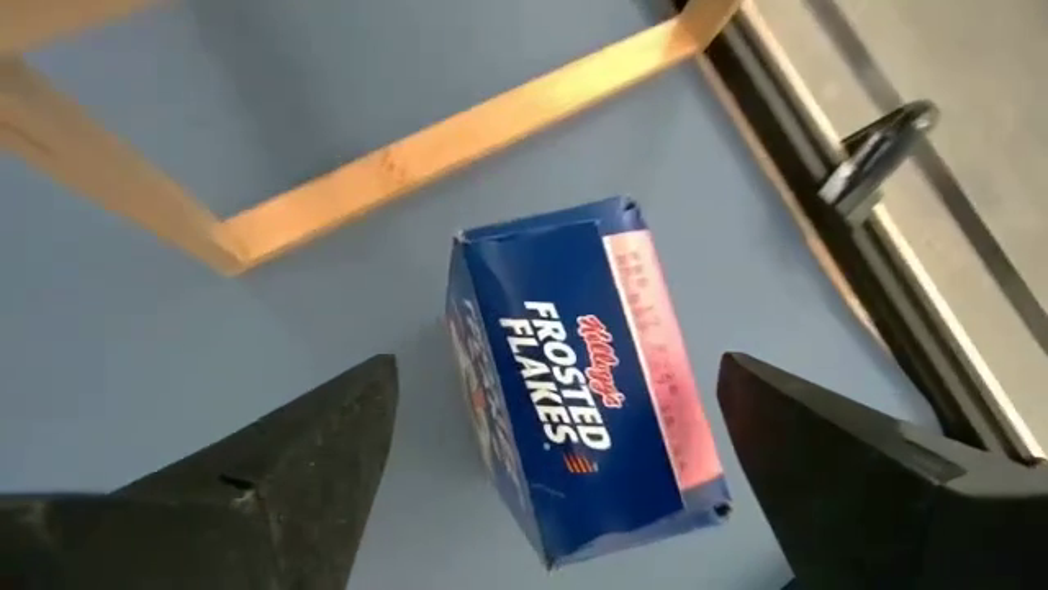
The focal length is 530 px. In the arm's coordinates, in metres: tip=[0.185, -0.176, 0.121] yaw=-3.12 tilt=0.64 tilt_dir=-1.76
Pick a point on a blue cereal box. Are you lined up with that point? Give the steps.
Blue cereal box: pixel (598, 453)
Going straight down, the gripper lands at: (572, 381)
Error right in the picture ≈ 0.002 m
Error up in the picture ≈ -0.013 m
Picture right, in the arm's axes = (cos(yaw), sin(yaw)) = (cos(-3.12), sin(-3.12)) = (-1.000, -0.022)
Picture up, in the arm's axes = (-sin(yaw), cos(yaw)) = (0.022, -1.000)
Move = error right × picture right + error up × picture up = 0.002 × (-1.000, -0.022) + (-0.013) × (0.022, -1.000) = (-0.002, 0.013) m
Target = tip + move = (0.185, -0.176) + (-0.002, 0.013) = (0.183, -0.163) m
Distance to move = √((-0.002)² + 0.013²) = 0.013 m
Lined up (within 0.02 m)? 0.013 < 0.02, so yes
